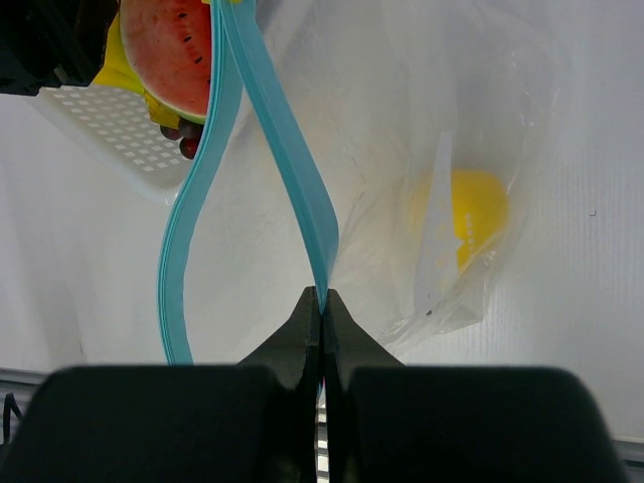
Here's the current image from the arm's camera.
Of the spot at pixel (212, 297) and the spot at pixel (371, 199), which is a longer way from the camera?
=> the spot at pixel (212, 297)
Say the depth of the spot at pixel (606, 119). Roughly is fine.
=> 28 cm
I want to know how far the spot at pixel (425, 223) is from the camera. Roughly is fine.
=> 33 cm
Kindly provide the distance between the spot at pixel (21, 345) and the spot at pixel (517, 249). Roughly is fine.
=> 65 cm
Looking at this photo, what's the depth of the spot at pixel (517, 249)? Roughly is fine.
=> 32 cm
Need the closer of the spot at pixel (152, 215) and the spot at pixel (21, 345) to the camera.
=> the spot at pixel (152, 215)
